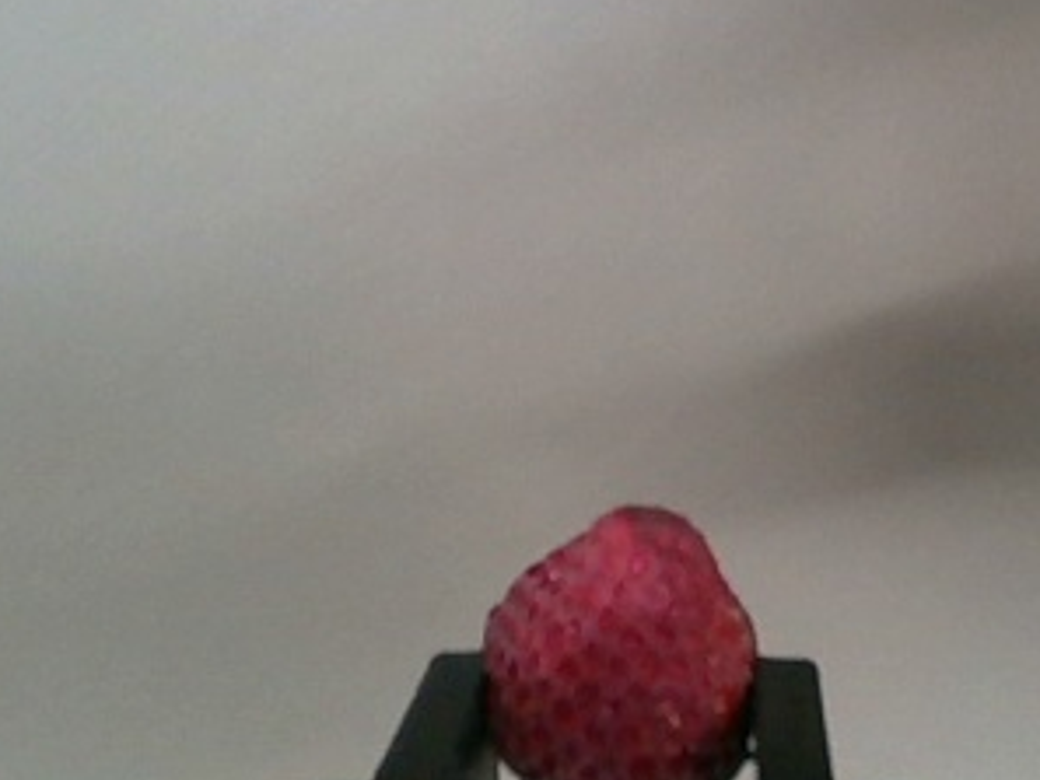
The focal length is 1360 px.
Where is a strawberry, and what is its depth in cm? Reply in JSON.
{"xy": [621, 641], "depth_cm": 14.6}
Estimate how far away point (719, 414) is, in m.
0.25
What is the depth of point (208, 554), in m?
0.28
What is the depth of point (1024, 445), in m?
0.25
